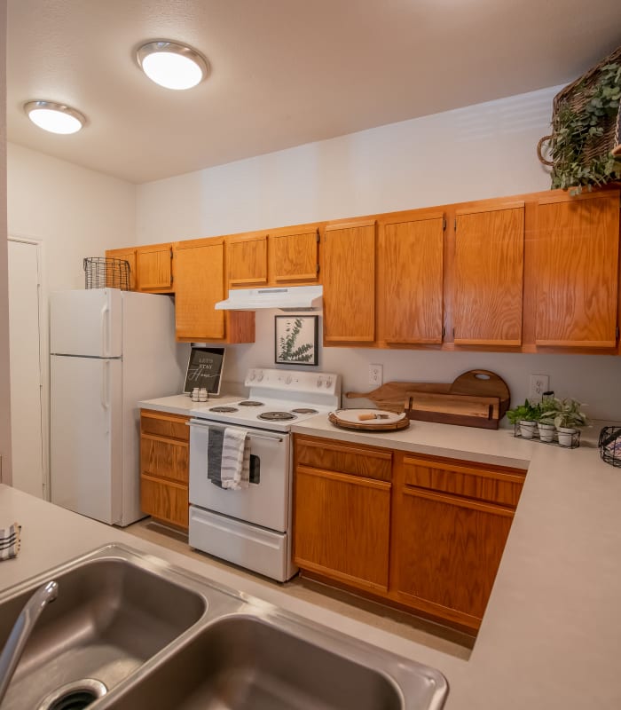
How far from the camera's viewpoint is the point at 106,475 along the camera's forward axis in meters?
3.13

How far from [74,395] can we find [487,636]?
10.7 feet

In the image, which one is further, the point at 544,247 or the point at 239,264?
the point at 239,264

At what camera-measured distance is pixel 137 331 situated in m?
3.29

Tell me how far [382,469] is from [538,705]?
5.48 feet

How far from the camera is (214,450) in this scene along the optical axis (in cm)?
265

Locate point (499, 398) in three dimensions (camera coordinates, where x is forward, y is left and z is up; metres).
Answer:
(2.47, -1.05, -0.24)

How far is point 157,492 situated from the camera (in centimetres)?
317

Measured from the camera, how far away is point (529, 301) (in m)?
2.15

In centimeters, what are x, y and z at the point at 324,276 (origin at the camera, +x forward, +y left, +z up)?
(271, -8, 48)

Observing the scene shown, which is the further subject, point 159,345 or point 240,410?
point 159,345

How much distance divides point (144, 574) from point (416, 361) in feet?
6.90

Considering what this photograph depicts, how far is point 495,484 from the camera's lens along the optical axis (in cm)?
194

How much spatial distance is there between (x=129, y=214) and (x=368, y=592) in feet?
11.8

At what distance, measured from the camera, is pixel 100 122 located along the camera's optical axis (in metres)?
2.83

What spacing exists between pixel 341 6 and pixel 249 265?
1544 millimetres

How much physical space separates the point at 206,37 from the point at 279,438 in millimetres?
1963

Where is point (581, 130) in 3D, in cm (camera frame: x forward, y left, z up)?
(192, -117, 96)

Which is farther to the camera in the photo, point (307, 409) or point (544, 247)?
point (307, 409)

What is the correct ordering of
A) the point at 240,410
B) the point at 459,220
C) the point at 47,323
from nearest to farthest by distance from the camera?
1. the point at 459,220
2. the point at 240,410
3. the point at 47,323

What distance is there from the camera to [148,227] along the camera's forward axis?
4020mm

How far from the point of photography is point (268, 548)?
252cm

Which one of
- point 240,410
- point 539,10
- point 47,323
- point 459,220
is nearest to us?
point 539,10
